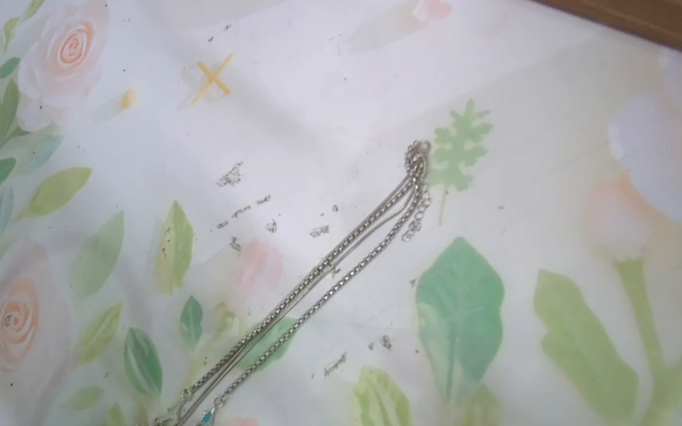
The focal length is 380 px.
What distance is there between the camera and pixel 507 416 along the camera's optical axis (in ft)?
0.372

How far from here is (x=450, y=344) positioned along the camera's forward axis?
0.128 meters

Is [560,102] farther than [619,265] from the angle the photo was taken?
Yes

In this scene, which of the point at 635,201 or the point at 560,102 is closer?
the point at 635,201

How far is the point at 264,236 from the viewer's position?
0.174m

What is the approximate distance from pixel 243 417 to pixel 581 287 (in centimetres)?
13.4

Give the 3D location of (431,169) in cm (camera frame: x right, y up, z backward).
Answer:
(3.6, 1.5, -15.4)

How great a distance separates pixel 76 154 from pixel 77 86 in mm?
50

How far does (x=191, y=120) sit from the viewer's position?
0.218 meters

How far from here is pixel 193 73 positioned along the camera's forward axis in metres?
0.230

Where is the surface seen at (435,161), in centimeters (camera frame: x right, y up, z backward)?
(3.7, 1.8, -15.4)

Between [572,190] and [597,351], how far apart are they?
2.00 inches

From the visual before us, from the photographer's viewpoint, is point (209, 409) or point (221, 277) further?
point (221, 277)

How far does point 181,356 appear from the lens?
0.556 feet

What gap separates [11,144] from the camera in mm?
283

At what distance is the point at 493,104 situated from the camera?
153 mm

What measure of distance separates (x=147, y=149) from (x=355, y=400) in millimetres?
174

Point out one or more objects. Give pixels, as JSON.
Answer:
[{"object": "necklace", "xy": [306, 287]}]
